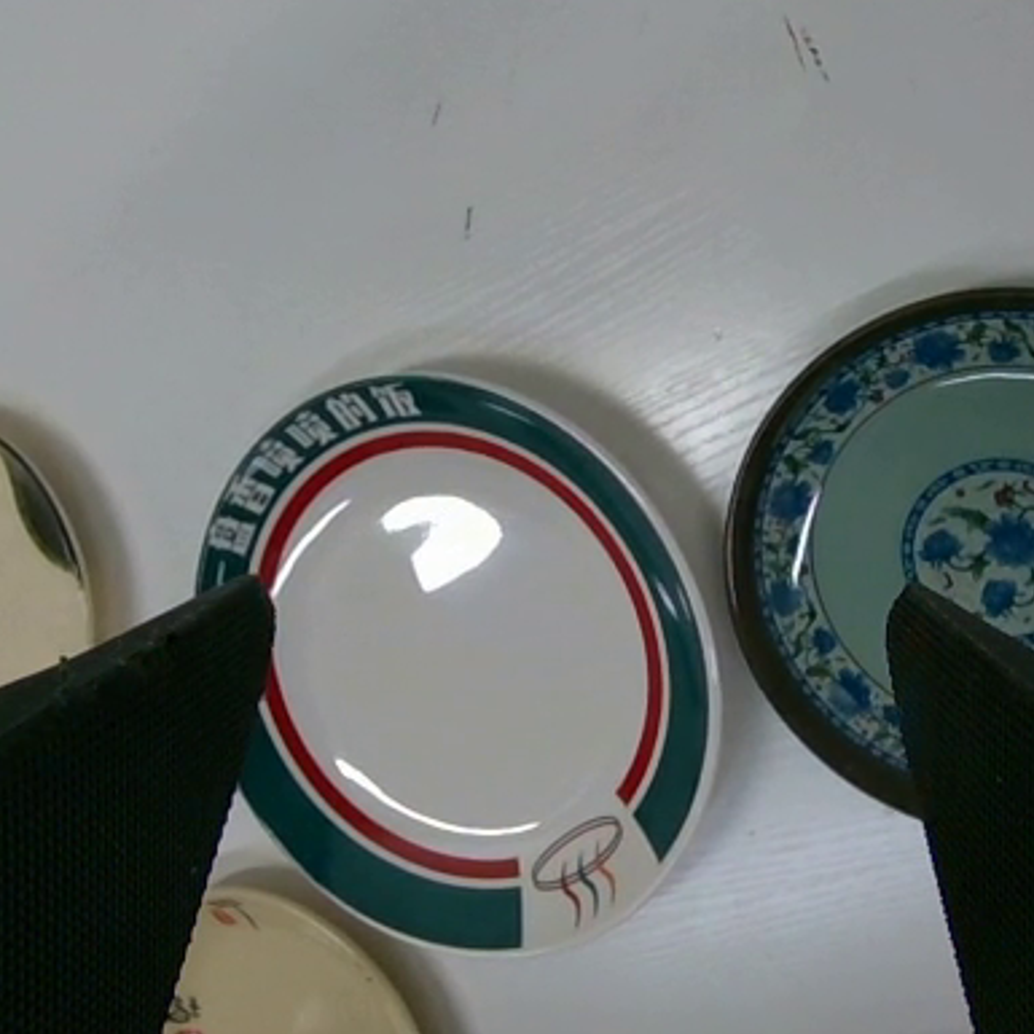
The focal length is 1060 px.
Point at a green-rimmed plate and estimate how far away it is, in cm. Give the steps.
Location: (490, 731)
Edge pixels: (405, 377), (525, 950)
Apparent size = √((525 − 405)² + (950 − 377)²) = 585 px
Actual size ≈ 19.5 cm
Distance = focal length × actual size / apparent size = 1060 × 19.5 / 585 = 35.3 cm
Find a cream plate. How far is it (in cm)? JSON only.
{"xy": [286, 1027], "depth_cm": 42.0}
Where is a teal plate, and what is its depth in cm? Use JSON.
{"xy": [1019, 449], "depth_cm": 28.6}
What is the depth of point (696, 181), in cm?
31.4
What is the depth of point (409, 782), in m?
0.38
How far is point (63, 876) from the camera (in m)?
0.10
